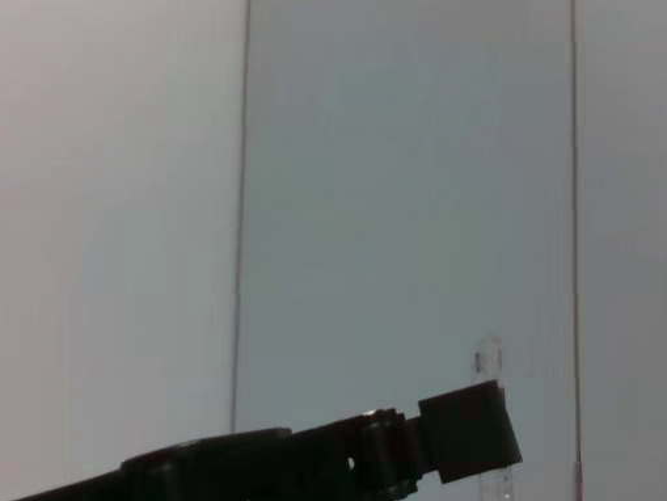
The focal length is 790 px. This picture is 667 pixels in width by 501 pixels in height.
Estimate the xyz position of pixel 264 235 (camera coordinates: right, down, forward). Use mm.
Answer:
(-71, -15, 813)

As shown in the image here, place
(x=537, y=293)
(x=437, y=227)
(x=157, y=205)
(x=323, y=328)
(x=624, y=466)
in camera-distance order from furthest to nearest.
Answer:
(x=157, y=205), (x=323, y=328), (x=437, y=227), (x=537, y=293), (x=624, y=466)

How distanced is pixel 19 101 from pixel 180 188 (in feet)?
0.55

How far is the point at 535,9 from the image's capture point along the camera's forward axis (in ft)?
1.91

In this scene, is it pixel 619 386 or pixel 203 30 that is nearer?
pixel 619 386

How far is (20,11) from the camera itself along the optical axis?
2.497 ft

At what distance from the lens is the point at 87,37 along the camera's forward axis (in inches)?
31.15

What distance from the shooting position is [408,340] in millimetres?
631

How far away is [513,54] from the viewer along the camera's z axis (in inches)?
23.28

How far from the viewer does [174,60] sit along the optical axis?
2.745 feet

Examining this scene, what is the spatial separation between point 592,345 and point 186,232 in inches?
17.78

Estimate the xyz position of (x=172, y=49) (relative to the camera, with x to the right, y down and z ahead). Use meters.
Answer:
(-0.167, -0.208, 0.837)

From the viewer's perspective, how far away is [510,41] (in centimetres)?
59.5

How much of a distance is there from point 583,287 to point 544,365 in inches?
2.30

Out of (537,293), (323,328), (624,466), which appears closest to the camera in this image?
(624,466)

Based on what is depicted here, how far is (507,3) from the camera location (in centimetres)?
60.3

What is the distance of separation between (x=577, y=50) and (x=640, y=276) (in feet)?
0.55

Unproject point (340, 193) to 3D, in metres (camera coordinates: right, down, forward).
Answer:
(0.006, -0.052, 0.724)

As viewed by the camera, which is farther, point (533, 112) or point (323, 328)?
point (323, 328)

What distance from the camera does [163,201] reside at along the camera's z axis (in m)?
0.81

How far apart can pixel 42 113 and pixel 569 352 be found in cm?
52.8

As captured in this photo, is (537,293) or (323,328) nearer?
(537,293)

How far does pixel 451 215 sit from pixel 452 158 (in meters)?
0.05
